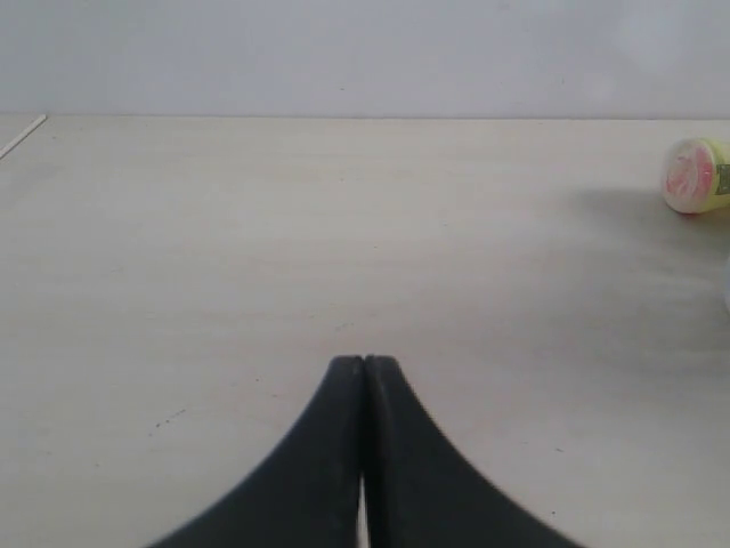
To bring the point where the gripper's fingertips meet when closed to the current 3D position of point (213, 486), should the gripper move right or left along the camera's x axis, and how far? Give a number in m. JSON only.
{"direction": "left", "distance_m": 0.077}

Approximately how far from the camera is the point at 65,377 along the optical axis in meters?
0.346

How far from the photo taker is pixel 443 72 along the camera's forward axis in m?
0.638

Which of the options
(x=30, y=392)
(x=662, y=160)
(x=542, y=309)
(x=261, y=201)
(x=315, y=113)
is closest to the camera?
(x=30, y=392)

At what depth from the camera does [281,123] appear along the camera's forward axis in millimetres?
659

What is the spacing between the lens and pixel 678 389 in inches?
13.17

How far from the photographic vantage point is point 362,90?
0.652 m

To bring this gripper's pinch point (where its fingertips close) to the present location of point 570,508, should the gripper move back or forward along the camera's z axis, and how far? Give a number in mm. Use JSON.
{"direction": "forward", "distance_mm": 156}

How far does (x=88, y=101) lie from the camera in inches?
26.27

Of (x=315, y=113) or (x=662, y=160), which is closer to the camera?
(x=662, y=160)

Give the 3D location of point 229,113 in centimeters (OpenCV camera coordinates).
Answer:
(-15.9, -16.1, 67.3)

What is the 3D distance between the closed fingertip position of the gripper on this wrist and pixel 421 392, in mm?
223

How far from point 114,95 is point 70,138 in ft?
0.245

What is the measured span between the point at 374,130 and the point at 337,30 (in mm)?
114

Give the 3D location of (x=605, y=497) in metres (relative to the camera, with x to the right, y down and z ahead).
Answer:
(0.120, 0.123, 0.281)

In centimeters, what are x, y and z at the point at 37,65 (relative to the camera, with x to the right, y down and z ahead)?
(-36.9, -20.7, 64.2)

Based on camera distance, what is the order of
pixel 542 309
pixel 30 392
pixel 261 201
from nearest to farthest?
1. pixel 30 392
2. pixel 542 309
3. pixel 261 201

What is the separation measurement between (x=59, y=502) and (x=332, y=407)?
0.843 feet

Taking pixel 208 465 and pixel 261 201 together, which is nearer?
pixel 208 465

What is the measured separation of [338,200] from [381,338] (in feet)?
0.597

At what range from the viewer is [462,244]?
45.5 centimetres

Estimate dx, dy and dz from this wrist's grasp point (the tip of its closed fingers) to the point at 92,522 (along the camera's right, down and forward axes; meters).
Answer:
(-0.131, 0.099, 0.153)

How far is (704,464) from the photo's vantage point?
0.966 ft

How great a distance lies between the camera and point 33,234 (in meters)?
0.473

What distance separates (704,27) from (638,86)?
82 mm

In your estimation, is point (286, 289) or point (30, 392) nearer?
point (30, 392)

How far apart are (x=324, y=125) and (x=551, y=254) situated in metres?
0.322
